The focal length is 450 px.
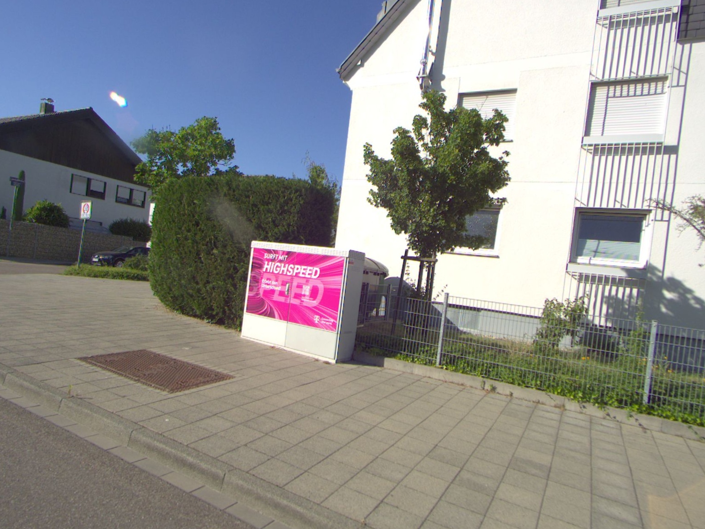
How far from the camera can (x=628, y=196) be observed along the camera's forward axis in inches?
402

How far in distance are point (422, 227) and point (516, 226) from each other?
413cm

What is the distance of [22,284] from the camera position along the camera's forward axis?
12.4 meters

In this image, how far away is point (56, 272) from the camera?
18229mm

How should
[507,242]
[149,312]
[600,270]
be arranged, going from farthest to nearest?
[507,242]
[600,270]
[149,312]

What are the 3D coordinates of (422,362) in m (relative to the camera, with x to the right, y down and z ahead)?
(1.04, 1.39, 6.69)

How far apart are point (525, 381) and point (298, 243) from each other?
13.3 feet

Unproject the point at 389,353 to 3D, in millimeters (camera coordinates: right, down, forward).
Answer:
(565, 1333, 6972)

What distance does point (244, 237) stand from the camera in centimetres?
795

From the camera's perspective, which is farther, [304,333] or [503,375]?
[304,333]

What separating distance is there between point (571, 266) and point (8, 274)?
58.2 ft

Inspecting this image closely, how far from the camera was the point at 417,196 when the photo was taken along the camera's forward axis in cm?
850

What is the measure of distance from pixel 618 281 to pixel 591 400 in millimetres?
5598

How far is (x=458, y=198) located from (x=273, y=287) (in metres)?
3.58

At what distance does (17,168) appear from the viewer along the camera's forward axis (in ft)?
87.1

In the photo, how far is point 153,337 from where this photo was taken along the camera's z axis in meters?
6.96

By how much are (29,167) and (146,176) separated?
1450cm

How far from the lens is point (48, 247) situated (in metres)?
23.9

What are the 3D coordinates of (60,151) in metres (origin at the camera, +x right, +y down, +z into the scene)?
(-18.93, -7.05, 28.65)

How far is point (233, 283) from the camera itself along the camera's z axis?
804 cm

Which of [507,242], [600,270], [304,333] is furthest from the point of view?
[507,242]

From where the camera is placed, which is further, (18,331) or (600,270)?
(600,270)
